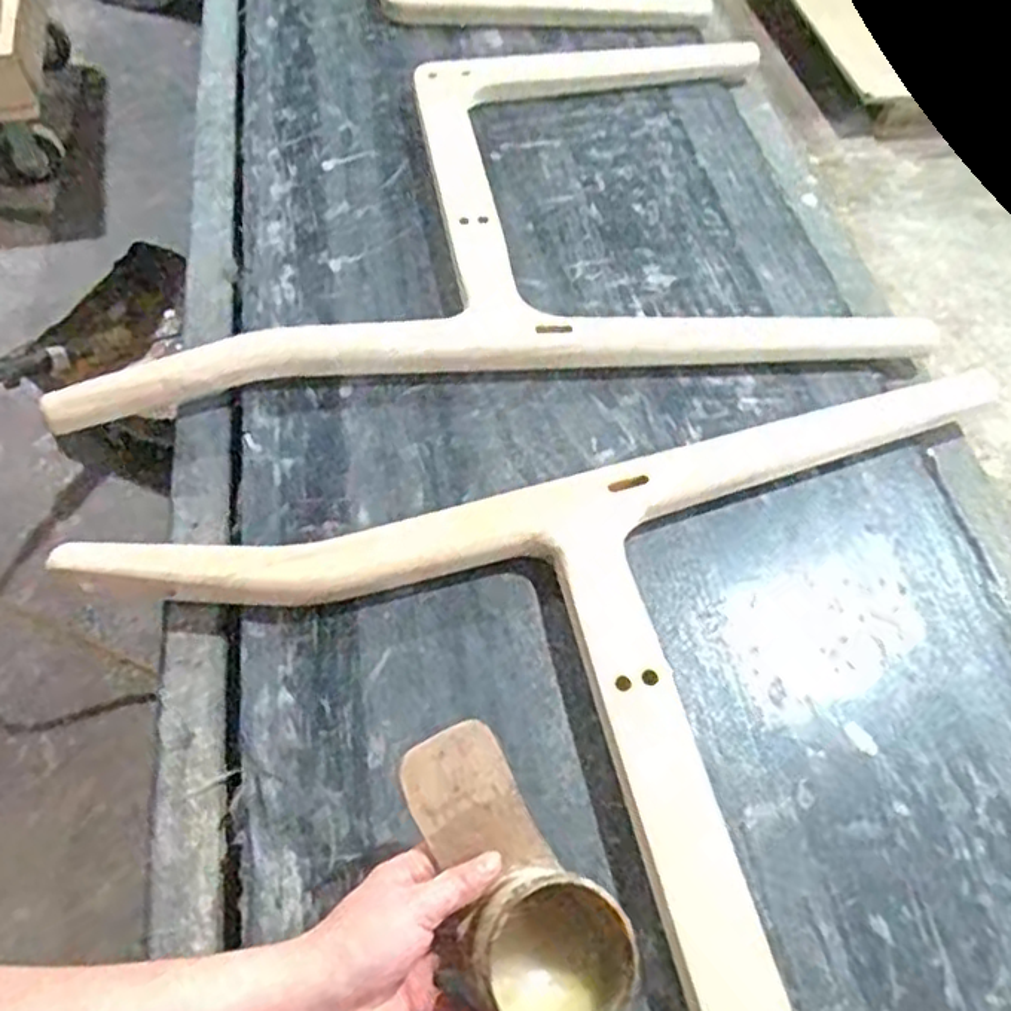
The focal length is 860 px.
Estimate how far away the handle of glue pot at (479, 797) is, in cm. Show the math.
Edge pixels: (438, 732), (508, 873)
True size ~ 9.0 cm
Size in pixels = sqrt((508 - 438)**2 + (873 - 732)**2) = 157 px
Depth = focal length * true size / size in pixels = 860 * 9.0 / 157 = 49.3 cm
